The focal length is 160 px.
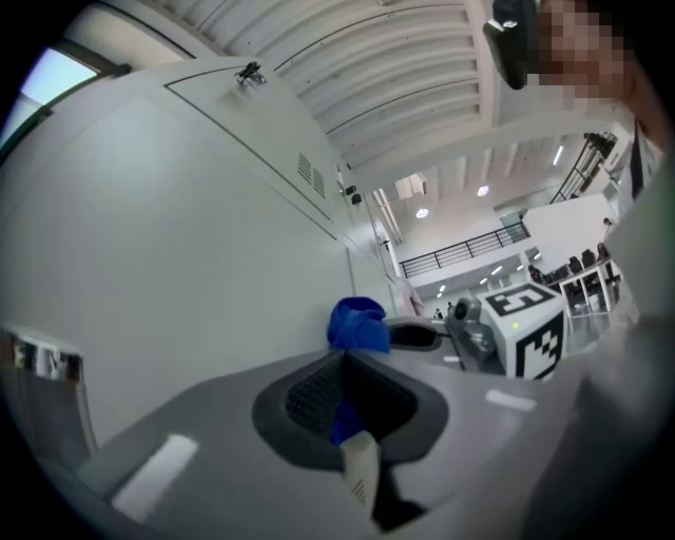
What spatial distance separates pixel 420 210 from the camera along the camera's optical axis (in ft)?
18.670

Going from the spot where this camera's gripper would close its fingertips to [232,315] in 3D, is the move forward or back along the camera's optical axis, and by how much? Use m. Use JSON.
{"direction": "back", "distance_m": 0.033}

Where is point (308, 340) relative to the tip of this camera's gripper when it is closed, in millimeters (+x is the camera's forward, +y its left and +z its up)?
(13, 33, -4)

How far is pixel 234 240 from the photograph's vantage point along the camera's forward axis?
0.092m

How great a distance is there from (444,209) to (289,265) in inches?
278.45

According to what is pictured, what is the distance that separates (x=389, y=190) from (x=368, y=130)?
13.403 ft

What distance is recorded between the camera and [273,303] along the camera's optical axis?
10.6 centimetres

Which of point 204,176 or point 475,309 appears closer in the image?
point 204,176

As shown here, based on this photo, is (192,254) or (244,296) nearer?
(192,254)

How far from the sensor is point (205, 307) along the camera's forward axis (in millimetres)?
65

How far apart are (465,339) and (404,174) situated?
1817 mm

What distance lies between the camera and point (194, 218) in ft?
0.229

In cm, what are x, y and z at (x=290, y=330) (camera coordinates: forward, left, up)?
(11.1, 3.6, -4.5)

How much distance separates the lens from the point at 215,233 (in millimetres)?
81

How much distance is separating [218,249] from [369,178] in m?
1.772

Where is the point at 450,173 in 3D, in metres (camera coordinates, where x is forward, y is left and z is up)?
(4.203, -3.722, 3.229)

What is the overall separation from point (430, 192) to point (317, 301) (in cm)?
649.0

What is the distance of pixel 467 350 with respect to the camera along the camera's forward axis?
0.328 feet

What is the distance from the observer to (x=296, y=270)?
138 mm

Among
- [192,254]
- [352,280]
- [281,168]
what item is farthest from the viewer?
[352,280]

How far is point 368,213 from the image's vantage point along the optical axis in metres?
0.583

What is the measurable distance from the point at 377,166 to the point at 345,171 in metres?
1.322

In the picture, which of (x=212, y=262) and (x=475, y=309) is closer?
(x=212, y=262)

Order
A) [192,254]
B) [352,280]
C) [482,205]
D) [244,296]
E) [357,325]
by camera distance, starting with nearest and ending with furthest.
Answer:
[192,254], [244,296], [357,325], [352,280], [482,205]

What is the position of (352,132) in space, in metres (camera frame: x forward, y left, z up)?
(1.245, -0.127, 1.322)

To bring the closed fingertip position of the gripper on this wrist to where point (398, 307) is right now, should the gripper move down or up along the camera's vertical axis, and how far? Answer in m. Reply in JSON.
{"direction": "down", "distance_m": 0.073}

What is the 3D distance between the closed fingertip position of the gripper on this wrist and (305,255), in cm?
9.2
